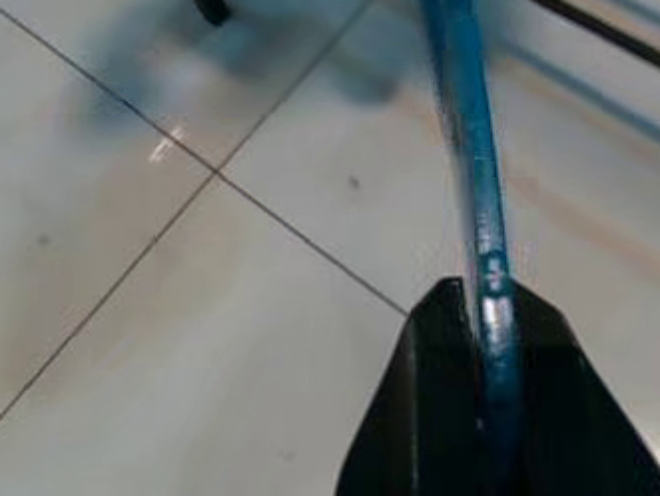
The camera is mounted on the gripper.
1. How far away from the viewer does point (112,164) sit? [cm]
Roughly 86.7 centimetres.
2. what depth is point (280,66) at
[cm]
Roughly 85.9 centimetres.
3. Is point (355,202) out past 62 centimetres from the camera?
Yes.
